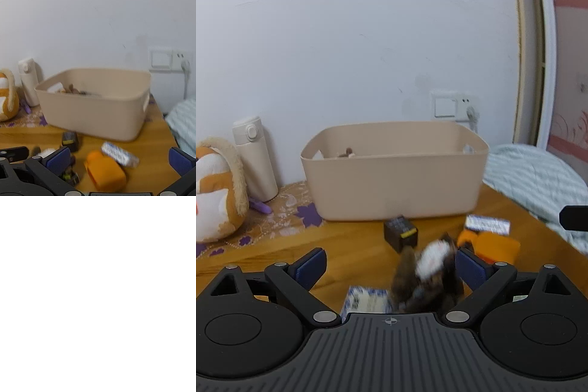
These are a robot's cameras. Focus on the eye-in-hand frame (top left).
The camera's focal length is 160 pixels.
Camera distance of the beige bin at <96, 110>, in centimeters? 33 centimeters from the camera.
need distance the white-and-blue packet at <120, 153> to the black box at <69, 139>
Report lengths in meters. That's roughly 0.13 meters.
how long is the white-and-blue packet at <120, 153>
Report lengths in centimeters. 8 centimeters end to end.
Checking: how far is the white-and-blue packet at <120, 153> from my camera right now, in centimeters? Its depth is about 29 centimeters.
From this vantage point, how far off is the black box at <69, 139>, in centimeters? It's about 34 centimeters away.
